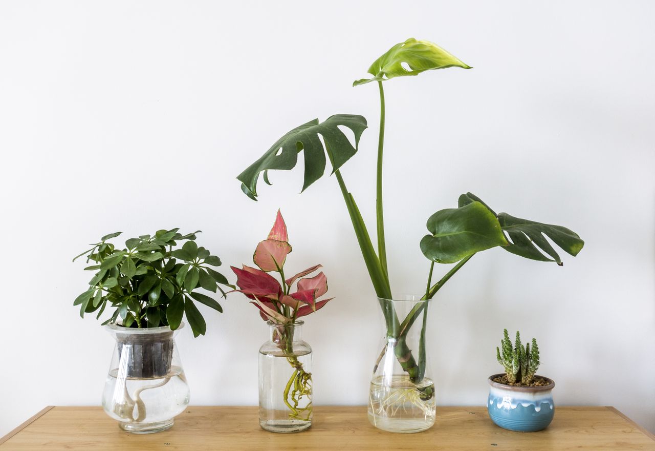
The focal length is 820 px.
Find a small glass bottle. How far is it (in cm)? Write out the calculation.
Pixel: (285, 380)
Endpoints: (284, 432), (285, 324)
Size in the image = sqrt((285 - 284)**2 + (432 - 324)**2) = 108 px
Actual size ~ 16.0 cm
Distance = focal length * actual size / size in the image = 820 * 16.0 / 108 = 121.5 cm
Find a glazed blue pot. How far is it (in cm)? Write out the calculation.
Pixel: (521, 406)
Endpoints: (486, 401), (554, 410)
Size in the image = sqrt((554 - 486)**2 + (410 - 401)**2) = 69 px
Actual size ~ 10.0 cm
Distance = focal length * actual size / size in the image = 820 * 10.0 / 69 = 118.8 cm
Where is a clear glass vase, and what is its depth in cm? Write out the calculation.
Pixel: (402, 370)
Endpoints: (401, 431), (405, 296)
Size in the image = sqrt((405 - 401)**2 + (431 - 296)**2) = 135 px
Actual size ~ 19.9 cm
Distance = focal length * actual size / size in the image = 820 * 19.9 / 135 = 120.9 cm
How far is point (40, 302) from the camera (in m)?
1.358
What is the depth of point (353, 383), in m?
1.362
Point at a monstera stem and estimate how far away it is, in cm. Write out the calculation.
Pixel: (379, 189)
Endpoints: (379, 81), (387, 278)
Size in the image = sqrt((387 - 379)**2 + (278 - 81)**2) = 197 px
Actual size ~ 29.6 cm
Distance = focal length * actual size / size in the image = 820 * 29.6 / 197 = 123.2 cm
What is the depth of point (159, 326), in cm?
121.6
